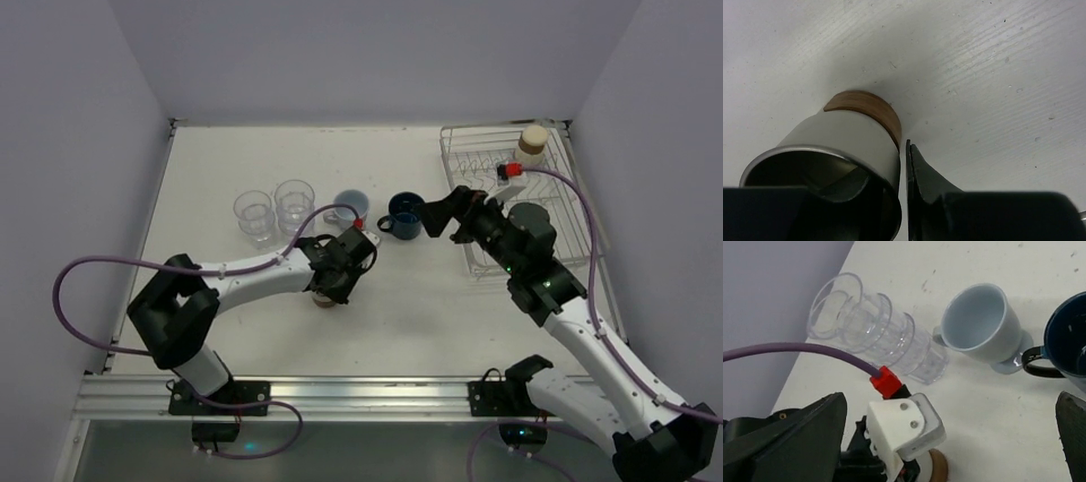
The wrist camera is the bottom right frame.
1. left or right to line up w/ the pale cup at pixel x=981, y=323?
Right, that's it.
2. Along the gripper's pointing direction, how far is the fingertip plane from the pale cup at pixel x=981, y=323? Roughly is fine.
That'd be 0.23 metres.
